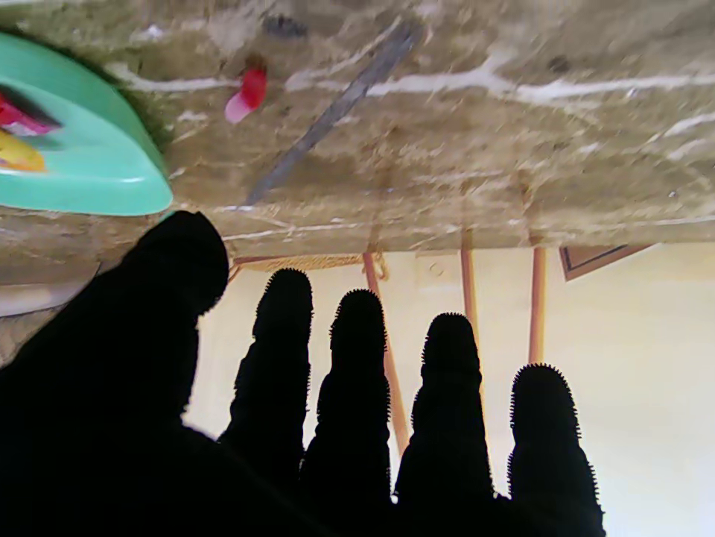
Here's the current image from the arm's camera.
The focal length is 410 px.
[INFO] point-to-point distance the surface at (565, 80)–the surface at (500, 204): 12.8 cm
[INFO] straight-line distance the surface at (246, 219) to the surface at (313, 262): 10.3 cm
[INFO] camera range gap the surface at (313, 262) over the surface at (246, 219): 8.7 cm
